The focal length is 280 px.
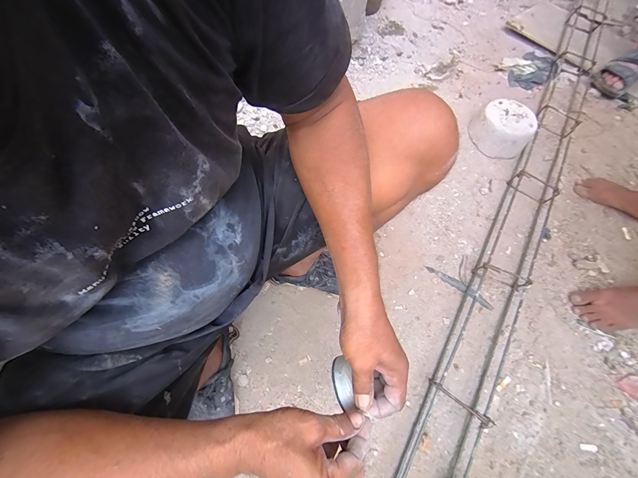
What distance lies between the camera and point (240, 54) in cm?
19.8

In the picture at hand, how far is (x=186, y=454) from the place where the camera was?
0.255 meters

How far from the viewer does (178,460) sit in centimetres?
25.2

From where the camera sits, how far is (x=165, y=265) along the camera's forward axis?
0.879ft

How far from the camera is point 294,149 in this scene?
0.341 metres

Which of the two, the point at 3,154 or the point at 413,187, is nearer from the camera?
the point at 3,154

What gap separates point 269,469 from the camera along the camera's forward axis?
264 millimetres

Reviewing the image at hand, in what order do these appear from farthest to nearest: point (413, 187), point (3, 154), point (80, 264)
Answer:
1. point (413, 187)
2. point (80, 264)
3. point (3, 154)

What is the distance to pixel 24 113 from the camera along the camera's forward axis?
12.7cm

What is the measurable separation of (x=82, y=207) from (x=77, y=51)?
0.279 feet

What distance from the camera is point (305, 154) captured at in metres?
0.324

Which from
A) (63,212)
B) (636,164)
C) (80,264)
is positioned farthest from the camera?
(636,164)

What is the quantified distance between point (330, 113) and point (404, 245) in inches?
20.77

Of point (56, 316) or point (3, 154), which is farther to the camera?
point (56, 316)

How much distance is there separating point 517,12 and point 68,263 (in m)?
1.785

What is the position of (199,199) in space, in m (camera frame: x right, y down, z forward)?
(-0.100, -0.033, 0.232)

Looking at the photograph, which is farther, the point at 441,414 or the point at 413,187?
the point at 441,414

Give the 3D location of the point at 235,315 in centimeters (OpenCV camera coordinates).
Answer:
(-11.6, 10.7, 38.8)

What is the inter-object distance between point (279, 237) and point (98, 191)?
279mm

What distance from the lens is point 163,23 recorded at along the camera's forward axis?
0.493ft

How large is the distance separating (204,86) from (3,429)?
0.351 meters

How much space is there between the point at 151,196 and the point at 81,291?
0.086 meters

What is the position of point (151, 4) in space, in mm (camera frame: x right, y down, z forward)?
(-86, -121, 143)
